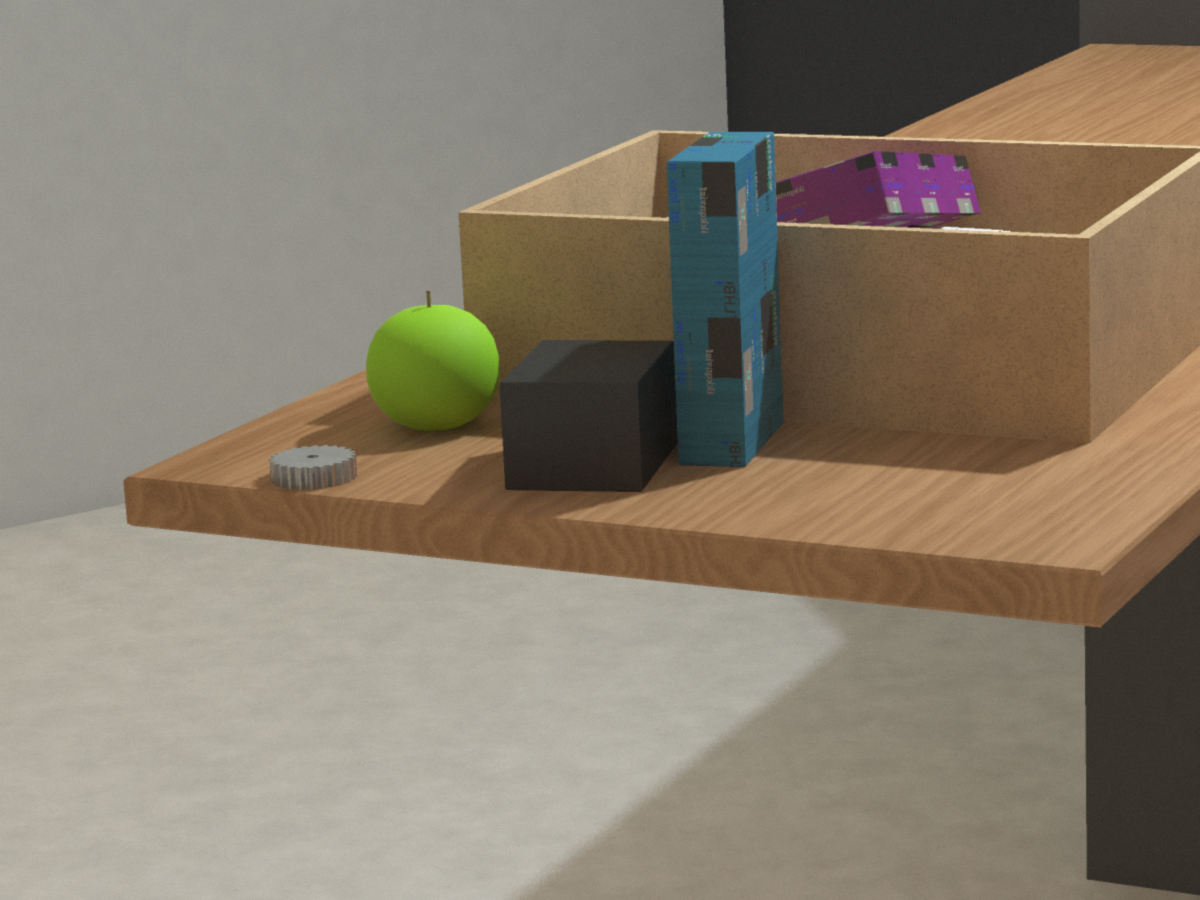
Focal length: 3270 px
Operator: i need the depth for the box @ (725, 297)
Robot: 1.84 m
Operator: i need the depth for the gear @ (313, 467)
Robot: 1.86 m
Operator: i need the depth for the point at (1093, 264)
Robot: 1.86 m
